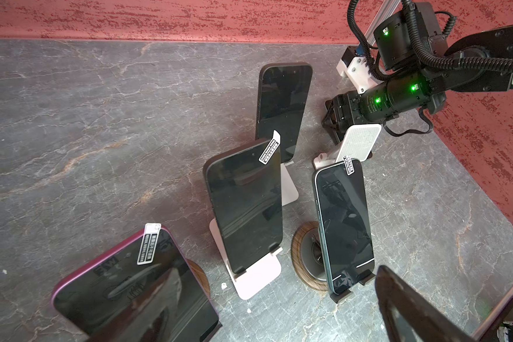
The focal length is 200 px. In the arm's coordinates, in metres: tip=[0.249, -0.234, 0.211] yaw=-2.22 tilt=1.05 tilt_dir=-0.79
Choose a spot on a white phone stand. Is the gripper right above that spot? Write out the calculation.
White phone stand: pixel (263, 272)
Where the gripper would land: (237, 293)
Error right in the image ≈ 0.033 m
Error up in the image ≈ 0.025 m
Image right, in the arm's axes = (cos(yaw), sin(yaw)) = (cos(-2.22), sin(-2.22)) = (-0.605, -0.797)
Image up, in the arm's axes = (-sin(yaw), cos(yaw)) = (0.797, -0.605)
Move = error right · image right + error up · image up = 0.033 · (-0.605, -0.797) + 0.025 · (0.797, -0.605) = (0.000, -0.041) m
Goal = tip + move = (0.249, -0.234) + (0.000, -0.041) = (0.249, -0.275) m
Length of the move = √(0.000² + (-0.041)²) = 0.041 m
Lined up (within 0.02 m)? 0.041 ≥ 0.02, so no
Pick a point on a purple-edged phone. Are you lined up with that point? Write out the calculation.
Purple-edged phone: pixel (92, 295)
Where the gripper would land: (237, 293)
Error right in the image ≈ -0.106 m
Error up in the image ≈ -0.004 m
Image right, in the arm's axes = (cos(yaw), sin(yaw)) = (cos(-2.22), sin(-2.22)) = (-0.605, -0.797)
Image up, in the arm's axes = (-sin(yaw), cos(yaw)) = (0.797, -0.605)
Move = error right · image right + error up · image up = -0.106 · (-0.605, -0.797) + (-0.004) · (0.797, -0.605) = (0.061, 0.087) m
Goal = tip + move = (0.249, -0.234) + (0.061, 0.087) = (0.310, -0.147) m
Length of the move = √(0.061² + 0.087²) = 0.106 m
Lined up (within 0.02 m)? 0.106 ≥ 0.02, so no
